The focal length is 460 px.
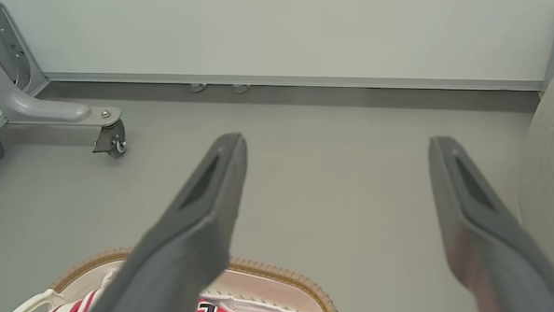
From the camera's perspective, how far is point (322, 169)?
733mm

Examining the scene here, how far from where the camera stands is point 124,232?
2.345 feet

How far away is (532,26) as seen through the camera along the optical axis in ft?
2.06

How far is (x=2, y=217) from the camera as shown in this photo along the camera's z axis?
78.2 cm

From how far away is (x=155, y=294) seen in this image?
2.96 inches

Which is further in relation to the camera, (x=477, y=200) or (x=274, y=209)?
(x=274, y=209)

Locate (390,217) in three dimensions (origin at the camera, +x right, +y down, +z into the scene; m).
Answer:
(0.162, 0.087, 0.648)

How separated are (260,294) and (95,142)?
537 mm

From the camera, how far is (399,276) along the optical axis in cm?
58.2

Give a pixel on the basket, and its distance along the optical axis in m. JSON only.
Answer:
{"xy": [283, 278], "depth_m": 0.451}

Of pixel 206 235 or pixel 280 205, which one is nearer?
pixel 206 235

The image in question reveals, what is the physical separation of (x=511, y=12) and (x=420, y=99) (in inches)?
9.20

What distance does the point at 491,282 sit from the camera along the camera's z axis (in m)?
0.07

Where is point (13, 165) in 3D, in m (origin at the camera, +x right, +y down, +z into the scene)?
(-0.473, 0.016, 0.872)

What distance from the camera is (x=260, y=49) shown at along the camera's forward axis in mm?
774

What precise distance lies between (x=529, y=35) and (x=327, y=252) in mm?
435

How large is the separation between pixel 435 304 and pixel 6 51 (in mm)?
856

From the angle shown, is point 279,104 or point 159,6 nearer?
point 159,6
